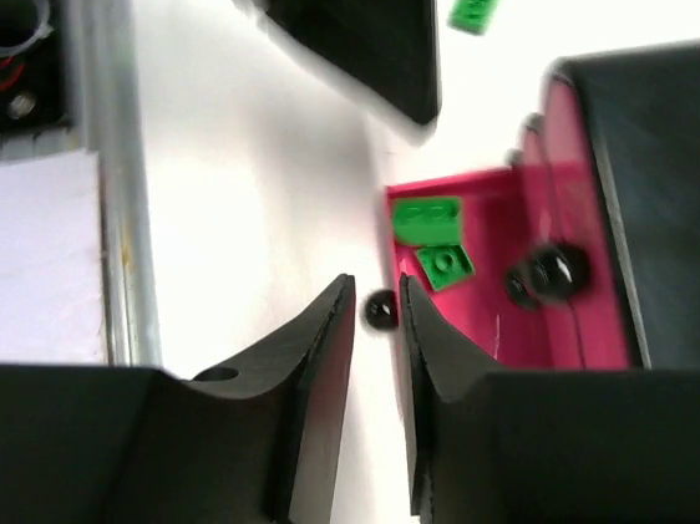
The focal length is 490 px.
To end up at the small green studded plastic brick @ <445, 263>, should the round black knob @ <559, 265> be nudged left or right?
Left
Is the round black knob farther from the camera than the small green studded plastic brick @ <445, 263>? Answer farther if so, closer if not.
Closer
